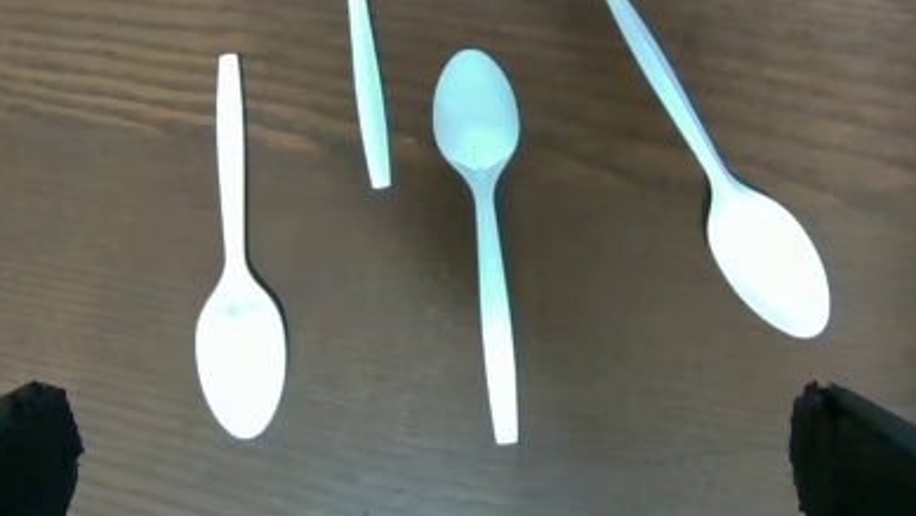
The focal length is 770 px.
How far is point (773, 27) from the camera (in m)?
0.34
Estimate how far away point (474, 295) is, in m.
0.32
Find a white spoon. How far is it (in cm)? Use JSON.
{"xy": [239, 335], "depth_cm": 31.7}
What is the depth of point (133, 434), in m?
0.31
